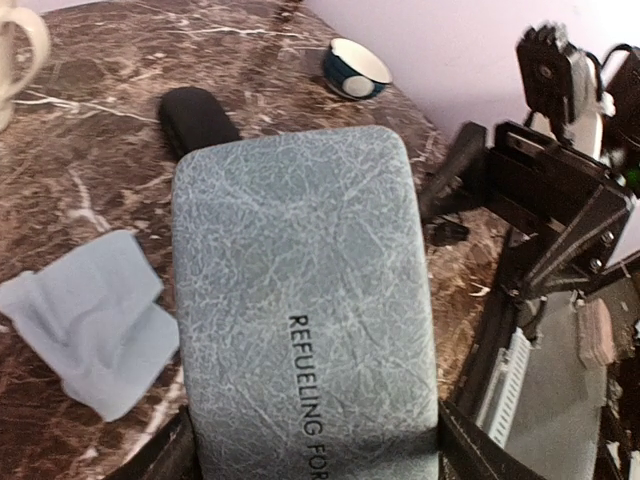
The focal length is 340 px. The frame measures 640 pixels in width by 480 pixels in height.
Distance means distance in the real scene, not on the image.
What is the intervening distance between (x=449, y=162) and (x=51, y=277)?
0.944 feet

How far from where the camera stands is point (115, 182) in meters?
0.262

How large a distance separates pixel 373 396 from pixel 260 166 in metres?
0.064

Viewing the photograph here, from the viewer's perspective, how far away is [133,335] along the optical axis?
0.704ft

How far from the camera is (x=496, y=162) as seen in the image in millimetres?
218

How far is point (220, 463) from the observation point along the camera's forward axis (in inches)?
2.97

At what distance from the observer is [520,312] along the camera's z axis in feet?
1.606

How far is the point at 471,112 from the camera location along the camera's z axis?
0.658 m

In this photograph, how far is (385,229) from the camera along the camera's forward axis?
0.082m

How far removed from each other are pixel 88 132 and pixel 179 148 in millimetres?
97

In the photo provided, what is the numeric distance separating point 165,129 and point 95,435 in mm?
262

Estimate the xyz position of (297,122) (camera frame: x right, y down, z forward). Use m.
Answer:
(-0.018, -0.152, 0.422)

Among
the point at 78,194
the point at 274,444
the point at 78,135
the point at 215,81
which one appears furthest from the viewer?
the point at 215,81

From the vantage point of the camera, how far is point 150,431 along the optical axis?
7.52 inches

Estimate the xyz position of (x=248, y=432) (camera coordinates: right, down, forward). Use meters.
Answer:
(-0.016, 0.048, 0.076)

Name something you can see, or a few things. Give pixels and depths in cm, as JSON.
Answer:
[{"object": "black oblong case", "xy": [198, 119], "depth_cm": 29.5}, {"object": "light blue cloth", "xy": [95, 324], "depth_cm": 19.3}, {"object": "closed grey-blue rectangular case", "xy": [301, 281], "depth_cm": 8.1}]

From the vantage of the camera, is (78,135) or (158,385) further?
(78,135)

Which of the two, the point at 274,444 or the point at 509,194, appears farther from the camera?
the point at 509,194
